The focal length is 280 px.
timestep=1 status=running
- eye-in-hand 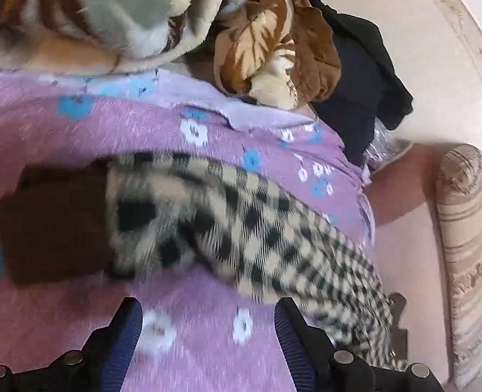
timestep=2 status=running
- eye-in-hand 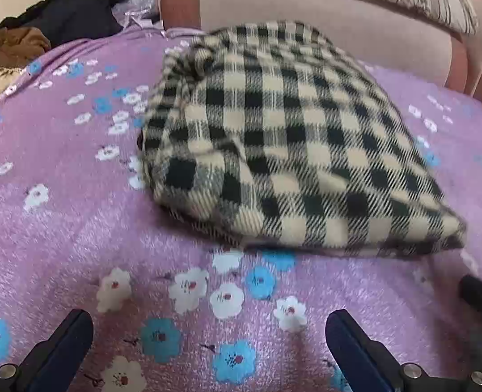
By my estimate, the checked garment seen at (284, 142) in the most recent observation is 0.17 m from the camera.
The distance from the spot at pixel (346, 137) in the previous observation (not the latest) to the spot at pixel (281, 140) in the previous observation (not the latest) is 0.23 m.
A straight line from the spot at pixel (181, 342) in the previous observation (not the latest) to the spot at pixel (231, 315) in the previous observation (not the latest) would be 0.05 m long.
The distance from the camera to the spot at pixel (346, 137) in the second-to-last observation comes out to 0.48 m.
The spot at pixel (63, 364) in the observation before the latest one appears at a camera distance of 0.06 m.
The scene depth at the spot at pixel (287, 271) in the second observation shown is 0.15 m.
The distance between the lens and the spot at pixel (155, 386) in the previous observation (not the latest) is 0.12 m.
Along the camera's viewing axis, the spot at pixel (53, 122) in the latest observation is 0.25 m out.
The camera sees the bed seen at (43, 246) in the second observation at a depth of 0.14 m.
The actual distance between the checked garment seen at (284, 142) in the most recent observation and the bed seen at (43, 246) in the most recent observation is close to 0.17 m.
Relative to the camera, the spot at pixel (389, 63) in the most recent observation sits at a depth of 0.54 m.
